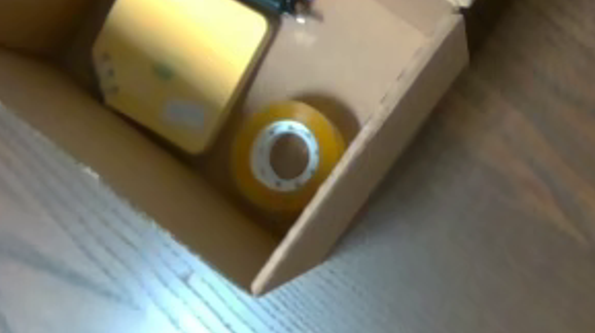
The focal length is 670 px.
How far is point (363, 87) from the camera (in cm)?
34.3
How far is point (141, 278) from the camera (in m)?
0.371
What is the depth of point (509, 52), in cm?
33.6
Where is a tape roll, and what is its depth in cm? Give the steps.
Location: (289, 124)
Opposite edges: (250, 199), (314, 109)
Size in the image = sqrt((314 - 250)**2 + (199 - 109)**2) = 110 px
Actual size ~ 5.6 cm
Distance = focal length * actual size / size in the image = 670 * 5.6 / 110 = 34.1 cm
